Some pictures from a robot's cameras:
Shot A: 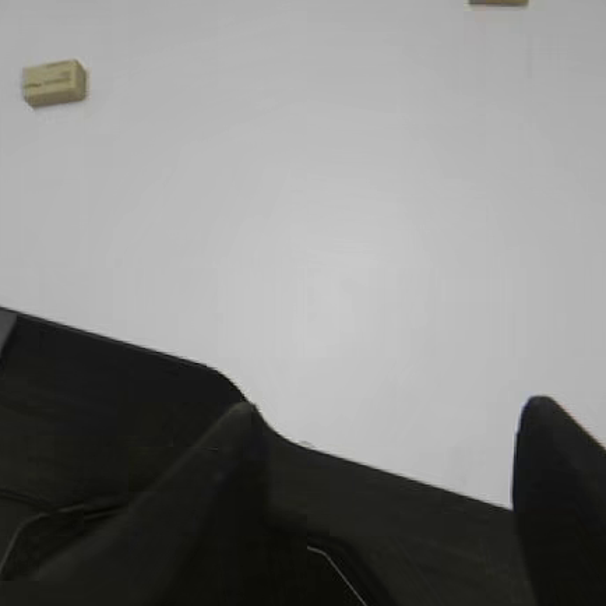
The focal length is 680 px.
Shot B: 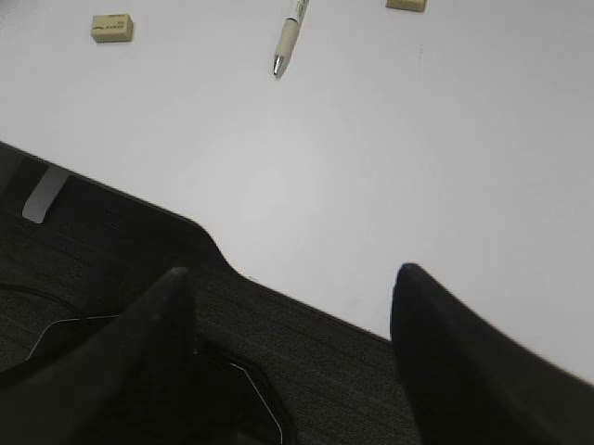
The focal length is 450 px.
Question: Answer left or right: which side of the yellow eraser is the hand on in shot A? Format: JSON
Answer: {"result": "right"}

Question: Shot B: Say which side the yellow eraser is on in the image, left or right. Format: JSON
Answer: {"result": "left"}

